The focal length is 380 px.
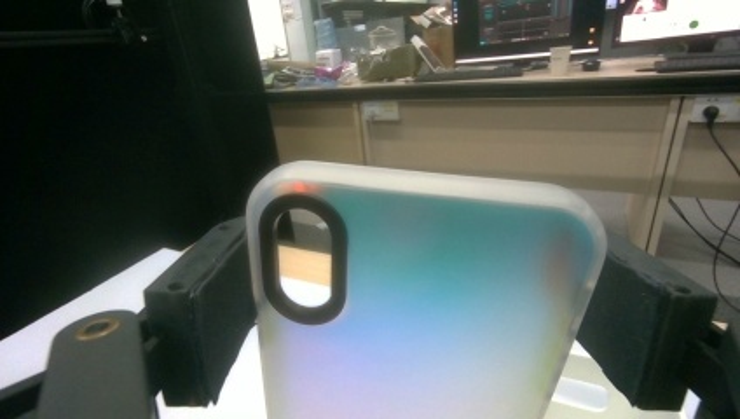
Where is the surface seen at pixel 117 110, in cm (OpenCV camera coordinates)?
(-83.2, -32.6, 124.2)

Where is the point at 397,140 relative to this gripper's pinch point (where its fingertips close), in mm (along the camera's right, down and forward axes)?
(114, -320, 1611)

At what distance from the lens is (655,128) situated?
4.196 ft

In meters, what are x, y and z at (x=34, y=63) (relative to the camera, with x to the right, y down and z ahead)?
(-0.923, -0.401, 1.035)

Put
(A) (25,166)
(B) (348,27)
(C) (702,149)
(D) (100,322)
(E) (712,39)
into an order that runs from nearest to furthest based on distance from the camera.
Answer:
(D) (100,322) → (A) (25,166) → (C) (702,149) → (E) (712,39) → (B) (348,27)

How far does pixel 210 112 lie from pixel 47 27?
20.13 inches

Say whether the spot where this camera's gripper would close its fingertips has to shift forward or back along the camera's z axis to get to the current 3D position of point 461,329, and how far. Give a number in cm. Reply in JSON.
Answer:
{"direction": "back", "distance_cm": 3.3}

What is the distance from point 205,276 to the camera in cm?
7.2

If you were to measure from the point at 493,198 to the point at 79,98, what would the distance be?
143.6 centimetres

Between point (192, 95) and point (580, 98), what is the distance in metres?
1.41

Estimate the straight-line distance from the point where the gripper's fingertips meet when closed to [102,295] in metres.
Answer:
0.57

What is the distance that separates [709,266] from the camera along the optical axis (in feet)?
4.76

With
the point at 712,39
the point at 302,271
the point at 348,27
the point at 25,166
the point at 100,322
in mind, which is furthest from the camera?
the point at 348,27

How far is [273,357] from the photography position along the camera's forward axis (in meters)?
0.09

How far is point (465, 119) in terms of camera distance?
155.5 centimetres

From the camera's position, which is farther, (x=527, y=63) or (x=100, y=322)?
(x=527, y=63)

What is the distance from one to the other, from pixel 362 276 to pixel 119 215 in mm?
1448

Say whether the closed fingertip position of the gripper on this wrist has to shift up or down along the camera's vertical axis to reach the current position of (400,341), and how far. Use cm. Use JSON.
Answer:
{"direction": "down", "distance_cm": 2.2}

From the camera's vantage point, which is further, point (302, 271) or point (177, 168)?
point (177, 168)

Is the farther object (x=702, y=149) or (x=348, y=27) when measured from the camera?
(x=348, y=27)

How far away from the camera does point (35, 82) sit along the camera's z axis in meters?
1.03

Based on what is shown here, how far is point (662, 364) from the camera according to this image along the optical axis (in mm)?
72

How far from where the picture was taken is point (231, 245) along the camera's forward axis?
8.2cm

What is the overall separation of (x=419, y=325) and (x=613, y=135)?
5.100 feet

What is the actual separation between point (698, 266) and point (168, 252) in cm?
181.8

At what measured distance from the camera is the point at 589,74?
131.3cm

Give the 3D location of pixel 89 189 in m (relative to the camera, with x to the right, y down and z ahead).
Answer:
(-0.868, -0.063, 1.166)
